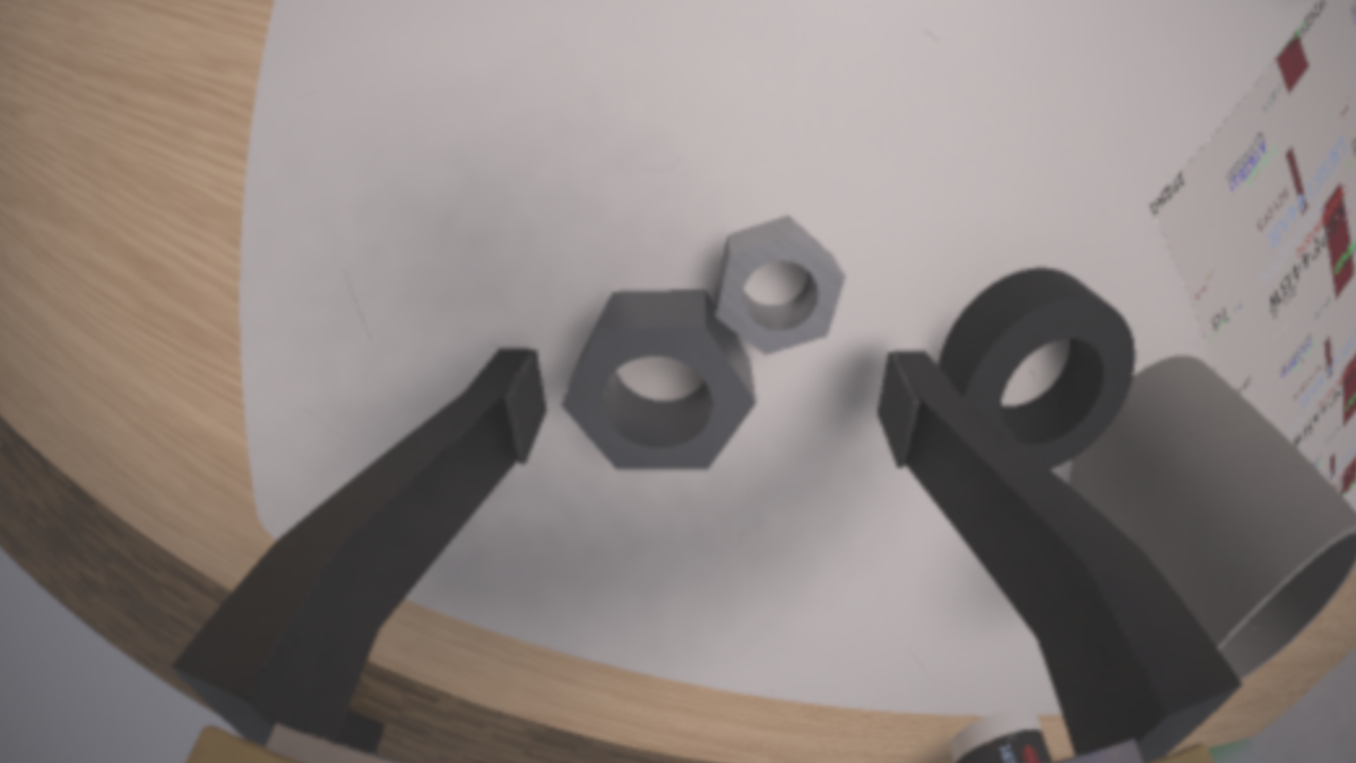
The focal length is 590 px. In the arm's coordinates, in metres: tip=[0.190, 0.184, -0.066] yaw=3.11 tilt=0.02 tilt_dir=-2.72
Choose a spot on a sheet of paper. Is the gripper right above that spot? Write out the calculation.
Sheet of paper: pixel (1289, 230)
Where the gripper would land: (711, 355)
Offset right in the image ≈ 0.199 m
Offset up in the image ≈ 0.044 m
Image right, in the arm's axes = (cos(yaw), sin(yaw)) = (cos(3.11), sin(3.11)) = (-1.000, 0.032)
Image up, in the arm's axes = (-sin(yaw), cos(yaw)) = (-0.032, -1.000)
Move = offset right × image right + offset up × image up = 0.199 × (-1.000, 0.032) + 0.044 × (-0.032, -1.000) = (-0.200, -0.038) m
New position = tip + move = (0.190, 0.184) + (-0.200, -0.038) = (-0.010, 0.146) m
Distance to move = √((-0.200)² + (-0.038)²) = 0.204 m
Lined up (within 0.02 m)? 0.204 ≥ 0.02, so no
